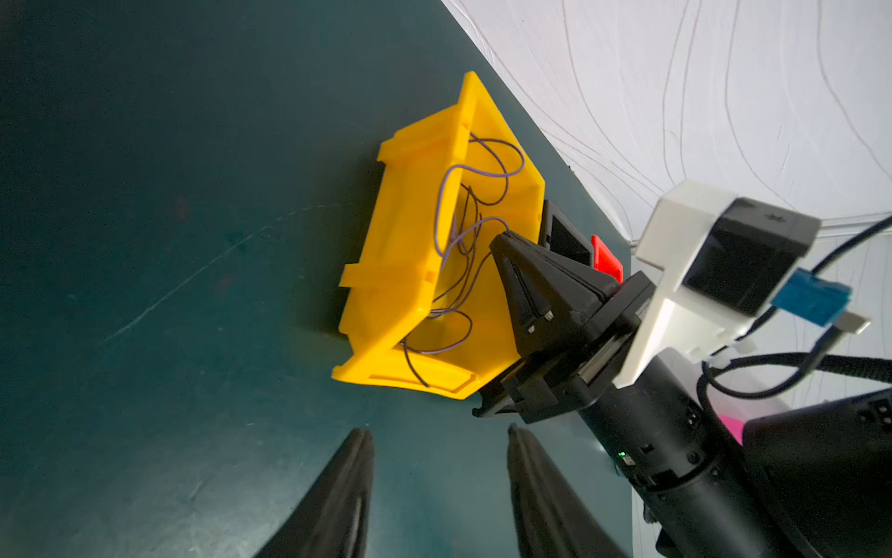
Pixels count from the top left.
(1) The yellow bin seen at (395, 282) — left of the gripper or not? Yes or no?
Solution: Yes
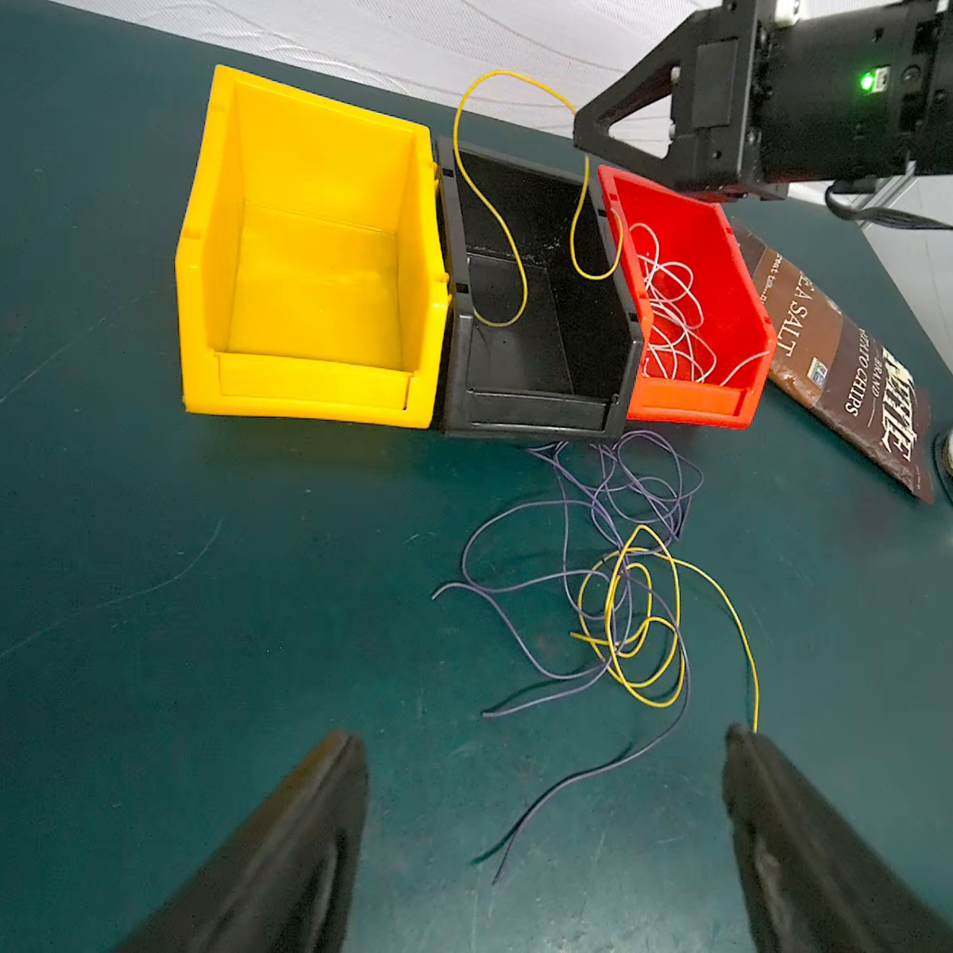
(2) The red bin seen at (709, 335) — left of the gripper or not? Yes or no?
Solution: No
